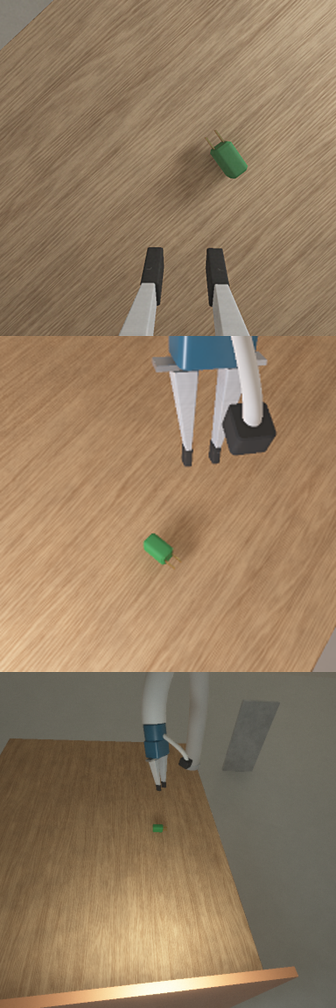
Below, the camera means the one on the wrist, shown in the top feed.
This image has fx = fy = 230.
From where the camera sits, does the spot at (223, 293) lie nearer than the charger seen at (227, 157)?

yes

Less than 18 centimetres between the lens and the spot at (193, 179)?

no

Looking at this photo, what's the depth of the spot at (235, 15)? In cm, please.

23.4

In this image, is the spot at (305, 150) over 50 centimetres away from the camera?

no

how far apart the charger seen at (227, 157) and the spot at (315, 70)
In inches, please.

5.8

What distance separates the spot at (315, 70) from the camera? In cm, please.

24.5

